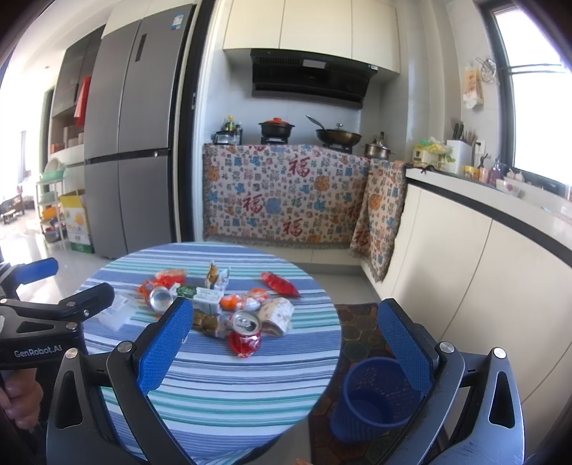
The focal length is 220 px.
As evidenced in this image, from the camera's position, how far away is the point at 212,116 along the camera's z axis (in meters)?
1.15

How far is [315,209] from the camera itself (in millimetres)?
1260

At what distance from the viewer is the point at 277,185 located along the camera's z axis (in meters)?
1.20

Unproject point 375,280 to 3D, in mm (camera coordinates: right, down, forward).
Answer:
(516, 253, 1139)

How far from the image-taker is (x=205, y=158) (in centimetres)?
112.5

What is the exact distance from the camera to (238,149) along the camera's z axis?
111.4 cm

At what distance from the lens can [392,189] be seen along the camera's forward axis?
3.241 feet

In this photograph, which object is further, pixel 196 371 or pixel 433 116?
pixel 433 116

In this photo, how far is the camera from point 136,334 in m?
0.32

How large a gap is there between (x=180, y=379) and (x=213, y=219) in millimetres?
1082

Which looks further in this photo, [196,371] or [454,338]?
[454,338]

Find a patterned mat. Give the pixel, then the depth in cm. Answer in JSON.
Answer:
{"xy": [357, 322], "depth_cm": 106.2}

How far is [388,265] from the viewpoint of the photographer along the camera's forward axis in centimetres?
105.4

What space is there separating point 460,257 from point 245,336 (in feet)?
2.26

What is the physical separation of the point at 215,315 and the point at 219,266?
247 millimetres

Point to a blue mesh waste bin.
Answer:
(371, 397)

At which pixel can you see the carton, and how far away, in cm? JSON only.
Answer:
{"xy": [205, 300], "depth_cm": 40.5}

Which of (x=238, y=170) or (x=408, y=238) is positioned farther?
(x=238, y=170)

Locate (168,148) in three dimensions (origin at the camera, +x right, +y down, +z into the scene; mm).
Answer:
(-660, -494, 1050)

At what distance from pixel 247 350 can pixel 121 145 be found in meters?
1.40

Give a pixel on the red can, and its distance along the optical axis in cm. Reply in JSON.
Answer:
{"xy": [246, 330], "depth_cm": 34.2}
